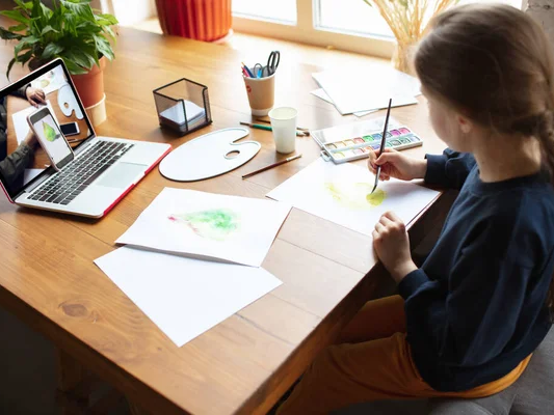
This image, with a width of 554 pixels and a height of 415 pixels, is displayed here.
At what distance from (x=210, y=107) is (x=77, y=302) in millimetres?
707

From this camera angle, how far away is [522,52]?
69 centimetres

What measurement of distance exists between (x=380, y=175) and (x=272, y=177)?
8.8 inches

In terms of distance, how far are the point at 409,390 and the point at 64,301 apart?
62 centimetres

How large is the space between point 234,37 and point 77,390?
5.61 feet

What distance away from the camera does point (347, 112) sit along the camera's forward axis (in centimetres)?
128

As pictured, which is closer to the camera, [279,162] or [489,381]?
[489,381]

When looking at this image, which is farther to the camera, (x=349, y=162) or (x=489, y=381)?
(x=349, y=162)

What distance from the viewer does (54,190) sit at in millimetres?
1067

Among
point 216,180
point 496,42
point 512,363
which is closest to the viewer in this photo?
point 496,42

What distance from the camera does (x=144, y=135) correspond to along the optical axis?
4.15 ft

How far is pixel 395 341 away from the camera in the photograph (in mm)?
964

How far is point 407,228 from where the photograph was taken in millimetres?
903

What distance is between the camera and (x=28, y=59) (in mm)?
1220

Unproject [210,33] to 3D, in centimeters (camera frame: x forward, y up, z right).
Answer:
(215, 73, -28)

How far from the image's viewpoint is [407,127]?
121 centimetres

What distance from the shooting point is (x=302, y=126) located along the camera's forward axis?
1.25 meters

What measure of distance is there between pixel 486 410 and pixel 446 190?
0.41m

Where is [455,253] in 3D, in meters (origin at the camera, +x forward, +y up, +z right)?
(0.82, -0.07, 0.29)

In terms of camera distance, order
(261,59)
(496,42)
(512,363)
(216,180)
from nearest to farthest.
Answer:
(496,42), (512,363), (216,180), (261,59)

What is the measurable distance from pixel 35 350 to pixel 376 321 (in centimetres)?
113

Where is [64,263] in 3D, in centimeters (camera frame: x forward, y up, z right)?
(89, -10, -37)

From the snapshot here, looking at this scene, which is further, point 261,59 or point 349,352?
point 261,59
